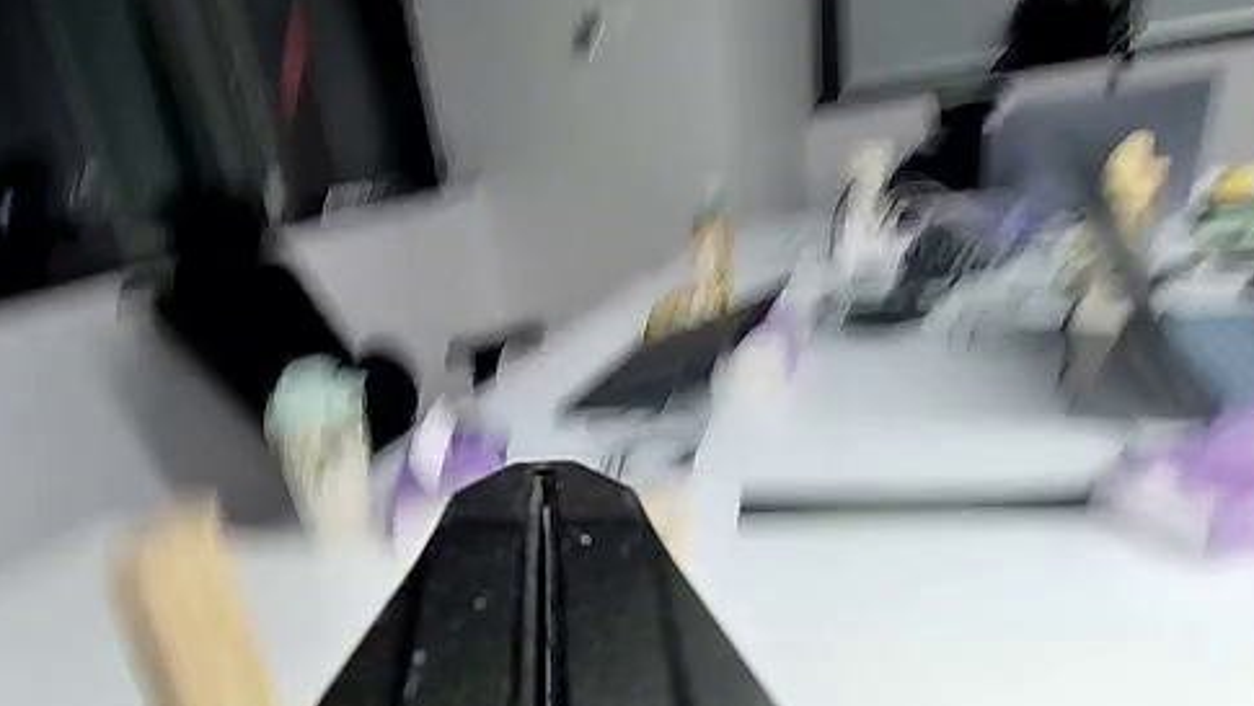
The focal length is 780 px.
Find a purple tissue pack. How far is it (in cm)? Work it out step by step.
Pixel: (1247, 482)
Edge pixels: (1215, 423), (1246, 548)
Size in pixels = √((1246 − 1215)² + (548 − 423)²) = 129 px
Actual size ≈ 8.5 cm
Depth = focal length × actual size ÷ size in pixels = 780 × 8.5 ÷ 129 = 51.4 cm
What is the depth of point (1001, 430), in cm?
74.1
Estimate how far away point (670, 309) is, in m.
1.22
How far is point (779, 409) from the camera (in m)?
0.89
